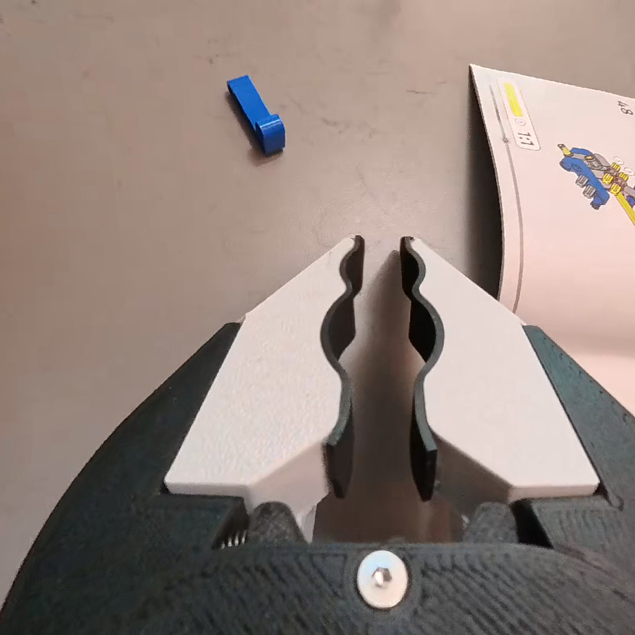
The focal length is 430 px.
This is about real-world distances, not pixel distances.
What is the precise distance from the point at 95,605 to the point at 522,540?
0.181ft

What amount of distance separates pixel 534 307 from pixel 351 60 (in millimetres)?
124

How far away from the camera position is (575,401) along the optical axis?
0.235 ft

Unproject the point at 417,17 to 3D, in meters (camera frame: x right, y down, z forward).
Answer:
(0.046, -0.134, 0.176)

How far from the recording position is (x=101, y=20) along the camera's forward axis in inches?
6.45

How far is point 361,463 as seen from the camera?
0.140 metres

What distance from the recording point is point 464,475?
0.222 ft

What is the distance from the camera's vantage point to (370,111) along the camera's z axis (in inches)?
6.49

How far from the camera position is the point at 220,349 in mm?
92

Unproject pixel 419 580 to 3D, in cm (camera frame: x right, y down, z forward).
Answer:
(1.2, 3.0, 5.1)

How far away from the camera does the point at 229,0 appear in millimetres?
170

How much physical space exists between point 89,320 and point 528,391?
127 mm

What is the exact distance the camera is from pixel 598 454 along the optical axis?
0.208 feet

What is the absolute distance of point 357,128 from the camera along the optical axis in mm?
163

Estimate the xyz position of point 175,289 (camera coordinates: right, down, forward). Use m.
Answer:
(-0.044, -0.010, 0.147)
